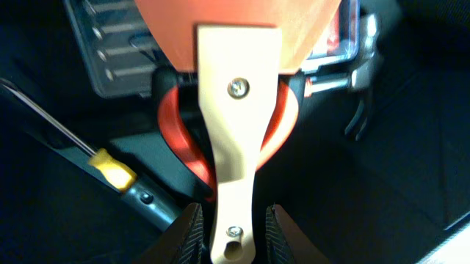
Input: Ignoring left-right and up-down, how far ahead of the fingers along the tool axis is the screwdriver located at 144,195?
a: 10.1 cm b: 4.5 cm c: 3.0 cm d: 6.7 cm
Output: c
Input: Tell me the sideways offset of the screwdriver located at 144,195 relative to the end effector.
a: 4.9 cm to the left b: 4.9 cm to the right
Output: a
